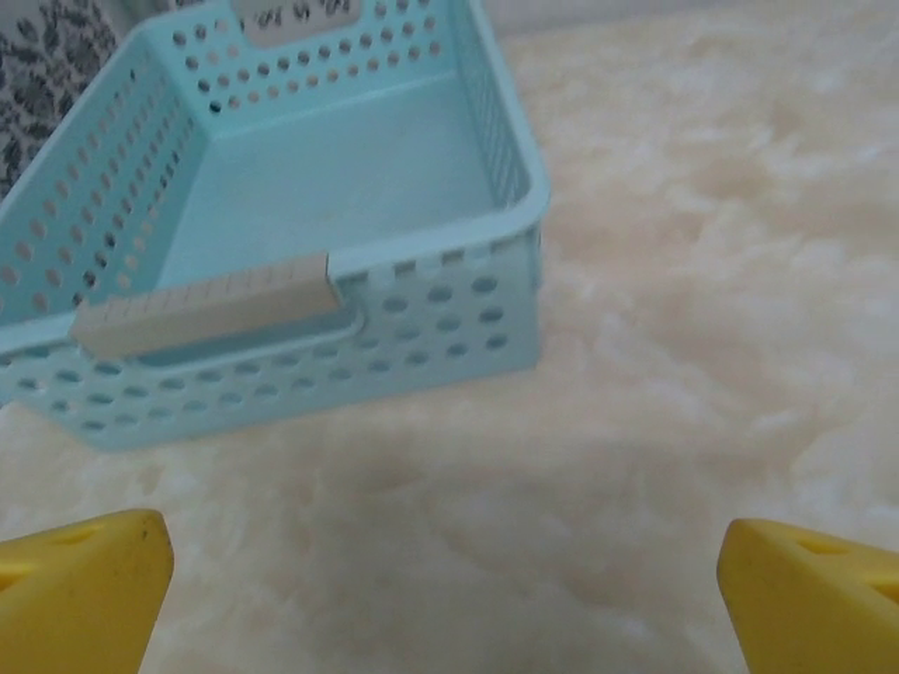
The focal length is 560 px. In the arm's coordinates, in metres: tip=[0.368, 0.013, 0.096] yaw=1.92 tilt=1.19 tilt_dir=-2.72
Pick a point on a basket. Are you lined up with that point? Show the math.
Basket: at (276, 221)
Where the gripper would land if lowered vertically: (498, 659)
Gap right in the image ≈ -0.113 m
Gap up in the image ≈ 0.225 m
Image right, in the arm's axes = (cos(yaw), sin(yaw)) = (cos(1.92), sin(1.92)) = (-0.342, 0.940)
Image up, in the arm's axes = (-sin(yaw), cos(yaw)) = (-0.940, -0.342)
Move = gap right * image right + gap up * image up = -0.113 * (-0.342, 0.940) + 0.225 * (-0.940, -0.342) = (-0.173, -0.183) m
Target = tip + move = (0.368, 0.013) + (-0.173, -0.183) = (0.195, -0.170) m
Distance to move = sqrt((-0.173)^2 + (-0.183)^2) = 0.252 m
Lined up (within 0.02 m)? 0.252 >= 0.02, so no
